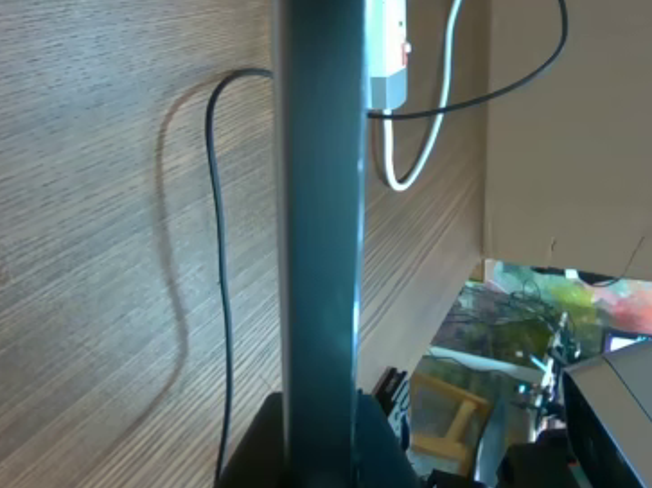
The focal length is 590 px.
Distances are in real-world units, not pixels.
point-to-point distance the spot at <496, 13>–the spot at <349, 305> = 0.850 m
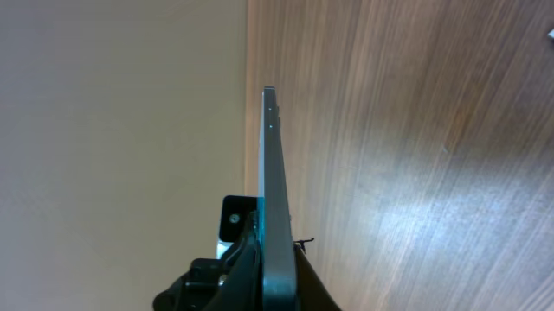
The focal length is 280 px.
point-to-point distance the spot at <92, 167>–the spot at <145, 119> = 0.108 m
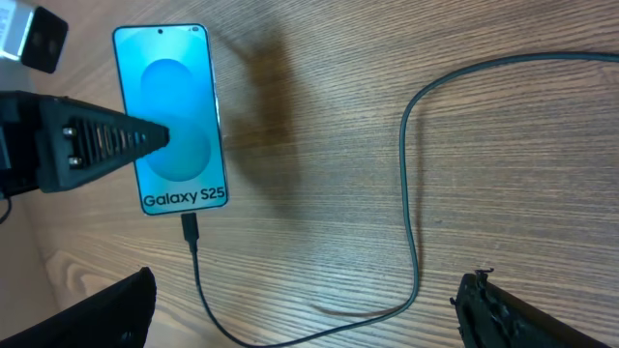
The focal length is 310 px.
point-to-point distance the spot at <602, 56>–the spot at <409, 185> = 0.129 m
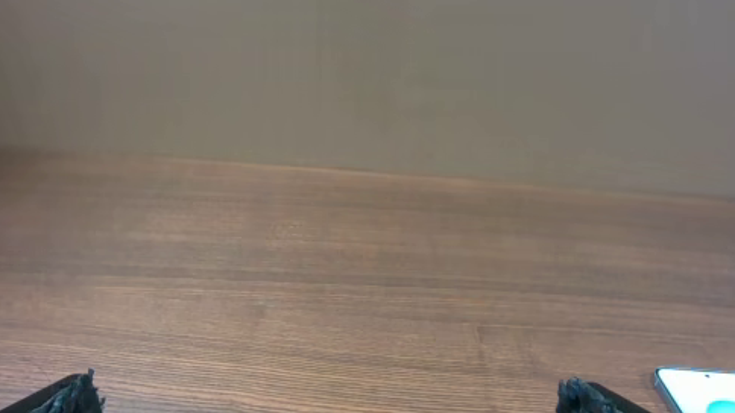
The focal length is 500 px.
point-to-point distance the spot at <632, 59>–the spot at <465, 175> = 0.221 m
